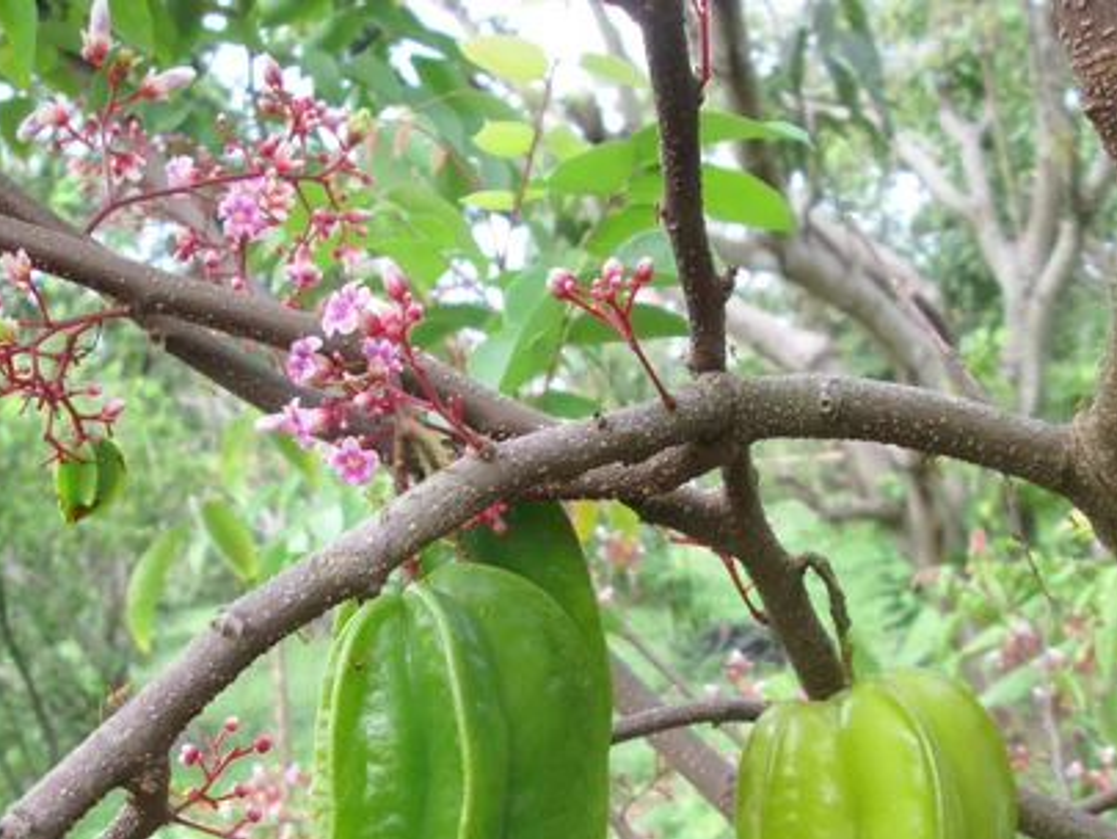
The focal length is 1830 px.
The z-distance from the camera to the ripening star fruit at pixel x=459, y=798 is 31.9 centimeters.
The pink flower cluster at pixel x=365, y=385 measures 3.5 centimeters across.
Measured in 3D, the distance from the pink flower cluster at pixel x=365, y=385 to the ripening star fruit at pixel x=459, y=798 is 9.6 centimeters.
